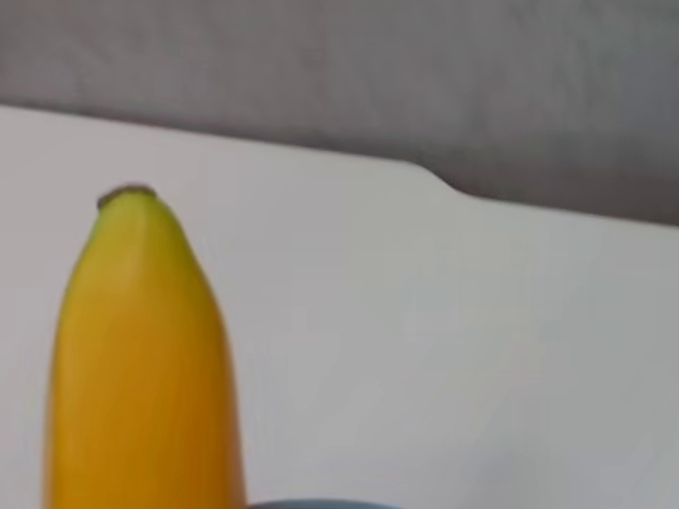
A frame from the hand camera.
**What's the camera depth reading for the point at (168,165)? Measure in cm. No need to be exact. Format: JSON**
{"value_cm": 66}

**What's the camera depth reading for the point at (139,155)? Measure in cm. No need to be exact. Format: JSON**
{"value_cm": 68}

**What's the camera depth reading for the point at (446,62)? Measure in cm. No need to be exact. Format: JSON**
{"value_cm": 55}

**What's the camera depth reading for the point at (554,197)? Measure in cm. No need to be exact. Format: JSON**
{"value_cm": 58}

